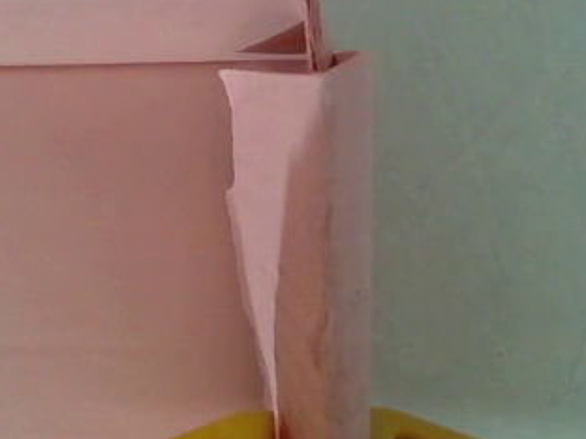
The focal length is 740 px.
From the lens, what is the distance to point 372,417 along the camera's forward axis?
0.09 meters

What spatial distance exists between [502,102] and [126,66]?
2.07 inches

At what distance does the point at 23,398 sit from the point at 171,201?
4.0 cm

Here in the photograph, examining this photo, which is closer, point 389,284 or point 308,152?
point 308,152

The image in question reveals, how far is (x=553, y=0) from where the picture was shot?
0.319ft

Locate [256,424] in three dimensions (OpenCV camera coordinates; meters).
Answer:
(-0.004, 0.024, 0.087)

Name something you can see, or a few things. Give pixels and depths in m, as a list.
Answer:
- folded wall [314,248]: 0.068 m

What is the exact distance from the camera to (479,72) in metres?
0.10

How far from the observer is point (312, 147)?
0.07 meters

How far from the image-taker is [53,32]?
10.1cm

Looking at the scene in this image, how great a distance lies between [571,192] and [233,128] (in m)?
0.05

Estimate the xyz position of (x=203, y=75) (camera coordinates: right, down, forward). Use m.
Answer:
(-0.012, -0.020, 0.102)

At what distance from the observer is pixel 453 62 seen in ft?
0.33

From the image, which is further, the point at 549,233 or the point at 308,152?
the point at 549,233

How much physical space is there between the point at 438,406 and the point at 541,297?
0.073 feet

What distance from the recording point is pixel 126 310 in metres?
0.11

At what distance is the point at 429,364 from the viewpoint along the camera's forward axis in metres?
0.11
